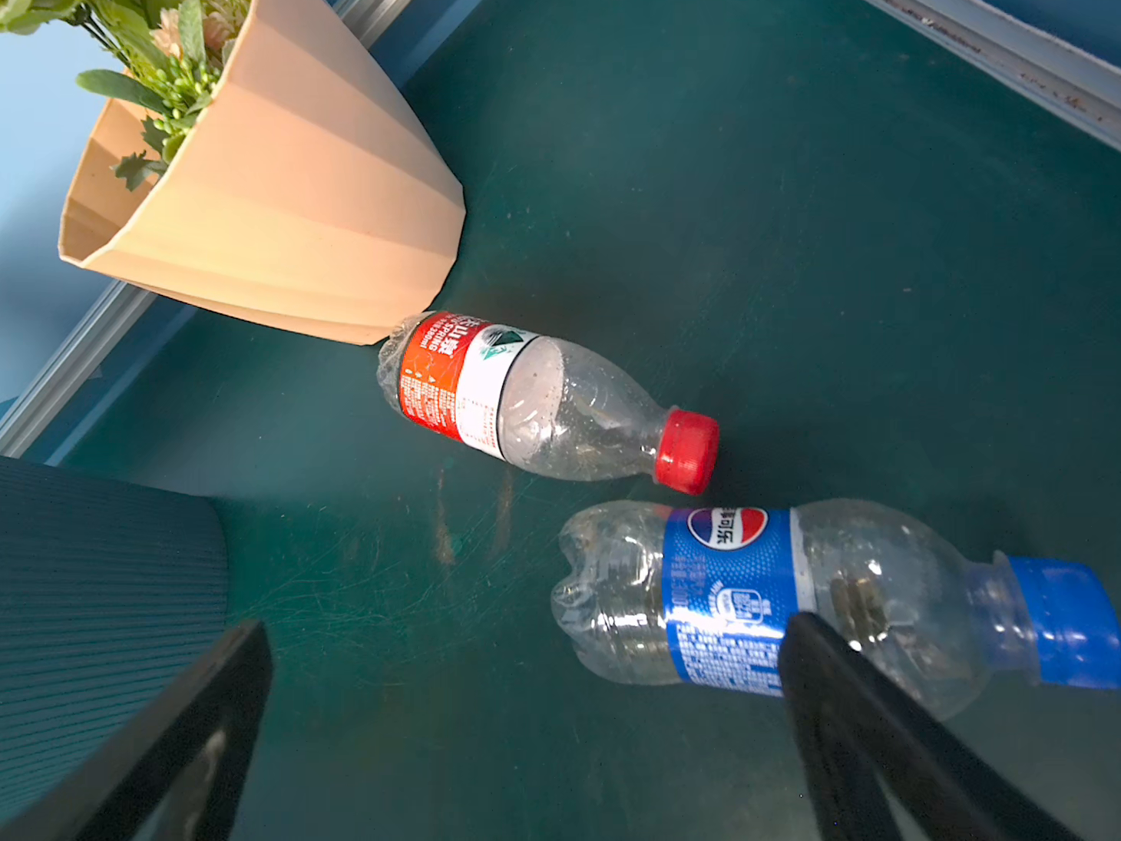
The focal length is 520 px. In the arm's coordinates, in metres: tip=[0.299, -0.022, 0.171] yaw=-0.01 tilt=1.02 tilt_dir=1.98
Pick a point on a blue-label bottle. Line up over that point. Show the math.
Blue-label bottle: at (721, 597)
Spot straight below the gripper: (668, 630)
Error right in the picture ≈ 0.019 m
Error up in the picture ≈ 0.009 m
Picture right, in the arm's axes = (cos(yaw), sin(yaw)) = (cos(-0.01), sin(-0.01)) = (1.000, -0.010)
Picture up, in the arm's axes = (-sin(yaw), cos(yaw)) = (0.010, 1.000)
Move = error right × picture right + error up × picture up = 0.019 × (1.000, -0.010) + 0.009 × (0.010, 1.000) = (0.019, 0.009) m
Goal = tip + move = (0.299, -0.022) + (0.019, 0.009) = (0.318, -0.013) m
Distance to move = √(0.019² + 0.009²) = 0.021 m
Lined up to begin with (within 0.02 m)? 0.021 ≥ 0.02, so no
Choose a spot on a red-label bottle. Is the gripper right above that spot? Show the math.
Red-label bottle: at (522, 405)
Spot straight below the gripper: (668, 630)
Error right in the picture ≈ -0.055 m
Error up in the picture ≈ 0.084 m
Picture right, in the arm's axes = (cos(yaw), sin(yaw)) = (cos(-0.01), sin(-0.01)) = (1.000, -0.010)
Picture up, in the arm's axes = (-sin(yaw), cos(yaw)) = (0.010, 1.000)
Move = error right × picture right + error up × picture up = -0.055 × (1.000, -0.010) + 0.084 × (0.010, 1.000) = (-0.054, 0.085) m
Goal = tip + move = (0.299, -0.022) + (-0.054, 0.085) = (0.245, 0.063) m
Distance to move = √((-0.054)² + 0.085²) = 0.101 m
Lined up (within 0.02 m)? 0.101 ≥ 0.02, so no
